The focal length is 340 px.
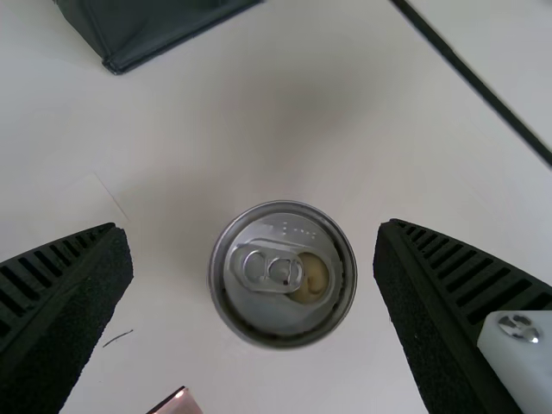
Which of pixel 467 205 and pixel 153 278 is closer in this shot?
pixel 153 278

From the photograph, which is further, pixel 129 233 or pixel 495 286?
pixel 129 233

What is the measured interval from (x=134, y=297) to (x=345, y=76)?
10.77 inches

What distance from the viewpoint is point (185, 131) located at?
293mm

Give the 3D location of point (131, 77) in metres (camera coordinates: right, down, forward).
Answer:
(-0.129, -0.111, 0.299)

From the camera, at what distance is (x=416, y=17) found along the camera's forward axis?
1.184ft

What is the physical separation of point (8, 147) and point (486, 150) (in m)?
0.43

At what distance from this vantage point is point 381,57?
0.34m

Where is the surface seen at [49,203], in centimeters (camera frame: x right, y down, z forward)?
(-17.8, 0.2, 26.3)

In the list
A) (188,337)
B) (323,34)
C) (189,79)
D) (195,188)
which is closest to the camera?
(188,337)

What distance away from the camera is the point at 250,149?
29.7 centimetres

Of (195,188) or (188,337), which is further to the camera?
(195,188)

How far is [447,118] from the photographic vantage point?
0.33 metres

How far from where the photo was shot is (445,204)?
309 mm

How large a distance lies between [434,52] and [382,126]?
0.11 m

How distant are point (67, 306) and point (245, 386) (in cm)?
20.5

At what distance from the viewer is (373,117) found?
32.2cm

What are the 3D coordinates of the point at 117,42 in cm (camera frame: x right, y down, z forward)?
(-13.1, -13.1, 27.5)

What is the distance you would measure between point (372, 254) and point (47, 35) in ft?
1.14

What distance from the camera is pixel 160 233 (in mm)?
269

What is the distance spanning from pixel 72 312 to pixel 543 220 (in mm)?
388

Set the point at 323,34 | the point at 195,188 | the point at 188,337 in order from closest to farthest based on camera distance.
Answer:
1. the point at 188,337
2. the point at 195,188
3. the point at 323,34

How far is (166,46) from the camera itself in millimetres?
305
